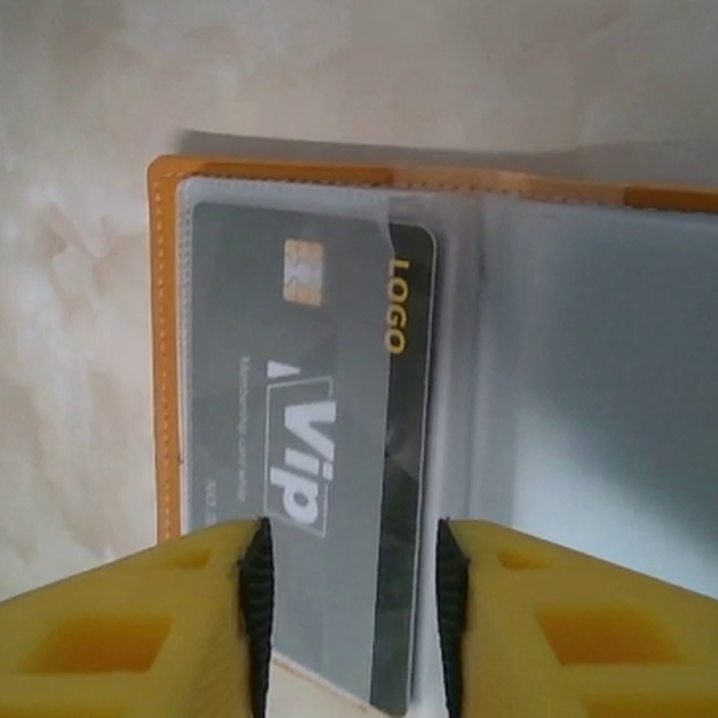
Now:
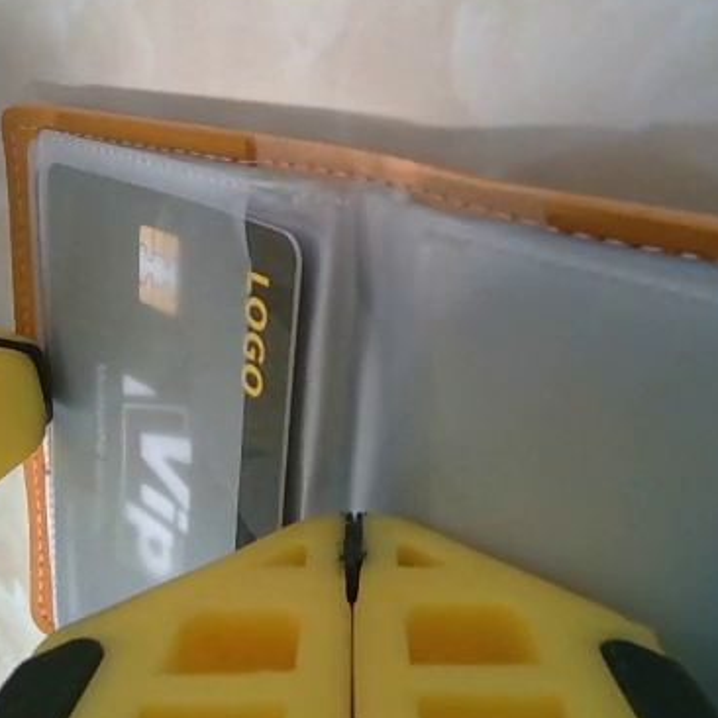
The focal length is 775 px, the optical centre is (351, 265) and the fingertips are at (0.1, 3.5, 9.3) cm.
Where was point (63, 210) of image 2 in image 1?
[209, 238]
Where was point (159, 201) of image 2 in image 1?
[304, 219]
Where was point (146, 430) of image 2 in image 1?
[290, 403]
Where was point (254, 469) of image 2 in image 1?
[398, 414]
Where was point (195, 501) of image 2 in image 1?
[340, 451]
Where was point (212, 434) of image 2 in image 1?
[358, 393]
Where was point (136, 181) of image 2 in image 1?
[281, 207]
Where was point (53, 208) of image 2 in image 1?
[199, 237]
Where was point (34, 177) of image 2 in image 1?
[180, 212]
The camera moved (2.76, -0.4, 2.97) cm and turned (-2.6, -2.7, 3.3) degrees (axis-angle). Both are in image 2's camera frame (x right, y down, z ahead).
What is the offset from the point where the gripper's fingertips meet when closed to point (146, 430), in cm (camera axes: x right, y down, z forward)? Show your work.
Match in image 1: (290, 403)
Lens distortion: small
With the camera's turn undone = (290, 403) rotated by (2.6, 2.7, -3.3) degrees = (334, 369)
Shift in x = 334 - 146 = 188 px
Pixels from centre = 334 - 351 = -17 px
Depth = (focal length · move right - pixels from centre · move ahead) / shift = (775 · 2.76 - (-17) · 2.97) / 188 = (2139 - (-50.49)) / 188 = 2189.49 / 188 = 11.6 cm
Right of the camera = (x - centre x) · depth / focal length = (146 - 351) · 11.6 / 775 = -3.1 cm
Down from the camera = (y - centre y) · depth / focal length = (430 - 265) · 11.6 / 775 = 2.5 cm
Offset = (right, down, depth) - fingertips = (-3.1, 2.5, 11.6) - (0.1, 3.5, 9.3) = (-3.2, -1.0, 2.3) cm
Between the fingers? no
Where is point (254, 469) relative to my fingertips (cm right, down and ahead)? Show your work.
Match in image 1: (398, 414)
Lens distortion: small
With the camera's turn undone = (398, 414) rotated by (2.6, 2.7, -3.3) degrees = (442, 374)
Shift in x = 442 - 254 = 188 px
Pixels from centre = 442 - 351 = 91 px
Depth = (focal length · move right - pixels from centre · move ahead) / shift = (775 · 2.76 - 91 · 2.97) / 188 = (2139 - 270.27) / 188 = 1868.73 / 188 = 9.9 cm
Right of the camera = (x - centre x) · depth / focal length = (254 - 351) · 9.9 / 775 = -1.2 cm
Down from the camera = (y - centre y) · depth / focal length = (469 - 265) · 9.9 / 775 = 2.6 cm
Offset = (right, down, depth) - fingertips = (-1.2, 2.6, 9.9) - (0.1, 3.5, 9.3) = (-1.3, -0.9, 0.6) cm
Between the fingers? maybe
